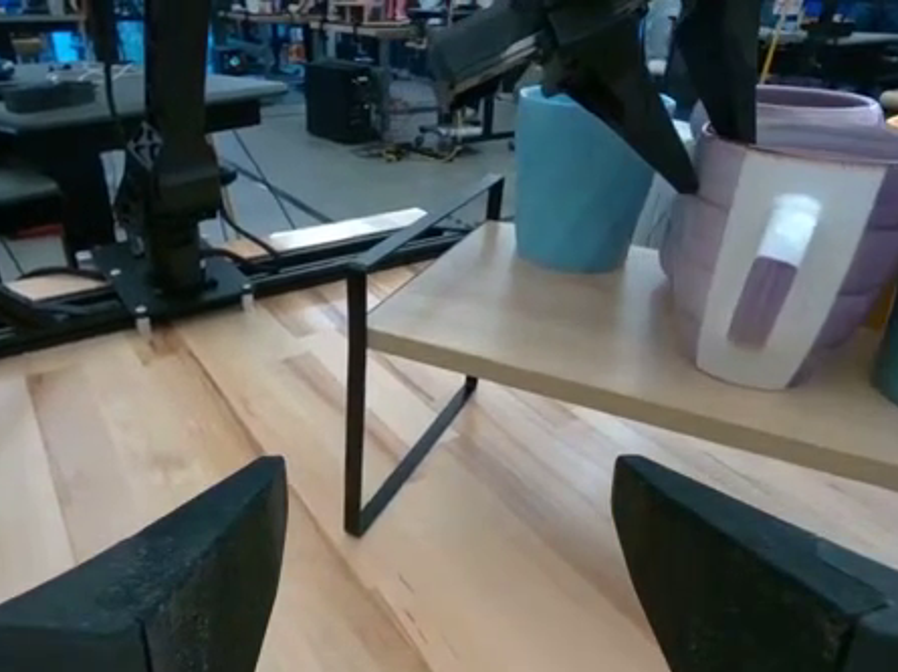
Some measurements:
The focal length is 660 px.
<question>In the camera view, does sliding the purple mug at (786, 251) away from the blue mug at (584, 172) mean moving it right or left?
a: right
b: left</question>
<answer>a</answer>
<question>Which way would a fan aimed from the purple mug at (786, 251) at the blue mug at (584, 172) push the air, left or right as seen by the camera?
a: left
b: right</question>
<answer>a</answer>
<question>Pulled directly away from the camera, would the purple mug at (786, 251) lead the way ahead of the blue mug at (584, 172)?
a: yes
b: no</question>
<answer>b</answer>
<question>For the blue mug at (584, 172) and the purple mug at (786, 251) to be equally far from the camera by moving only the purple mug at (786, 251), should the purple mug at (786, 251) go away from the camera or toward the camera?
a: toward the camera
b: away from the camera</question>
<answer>b</answer>
